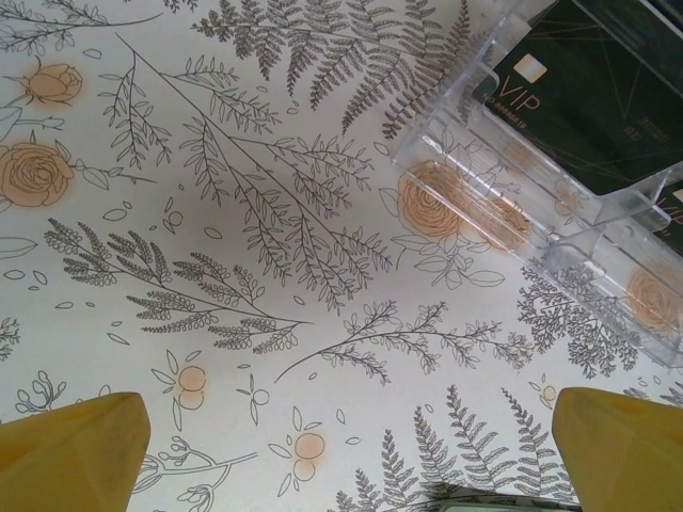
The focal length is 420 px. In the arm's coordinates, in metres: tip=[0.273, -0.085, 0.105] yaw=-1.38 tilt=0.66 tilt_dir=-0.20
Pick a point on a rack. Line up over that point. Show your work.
Rack: at (512, 203)
Going straight down, the gripper lands at: (292, 367)
Gap right in the picture ≈ 0.116 m
Gap up in the picture ≈ 0.080 m
Picture right, in the arm's axes = (cos(yaw), sin(yaw)) = (cos(-1.38), sin(-1.38)) = (0.190, -0.982)
Picture up, in the arm's axes = (-sin(yaw), cos(yaw)) = (0.982, 0.190)
Move = gap right × picture right + gap up × picture up = 0.116 × (0.190, -0.982) + 0.080 × (0.982, 0.190) = (0.101, -0.099) m
Goal = tip + move = (0.273, -0.085) + (0.101, -0.099) = (0.374, -0.184) m
Length of the move = √(0.101² + (-0.099)²) = 0.141 m
Lined up before moving (within 0.02 m)? 0.141 ≥ 0.02, so no
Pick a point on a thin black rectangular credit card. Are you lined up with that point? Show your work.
Thin black rectangular credit card: at (608, 96)
Going straight down, the gripper lands at: (292, 367)
Gap right in the picture ≈ 0.118 m
Gap up in the picture ≈ 0.108 m
Picture right, in the arm's axes = (cos(yaw), sin(yaw)) = (cos(-1.38), sin(-1.38)) = (0.190, -0.982)
Picture up, in the arm's axes = (-sin(yaw), cos(yaw)) = (0.982, 0.190)
Move = gap right × picture right + gap up × picture up = 0.118 × (0.190, -0.982) + 0.108 × (0.982, 0.190) = (0.128, -0.095) m
Goal = tip + move = (0.273, -0.085) + (0.128, -0.095) = (0.401, -0.180) m
Length of the move = √(0.128² + (-0.095)²) = 0.159 m
Lined up (within 0.02 m)? 0.159 ≥ 0.02, so no
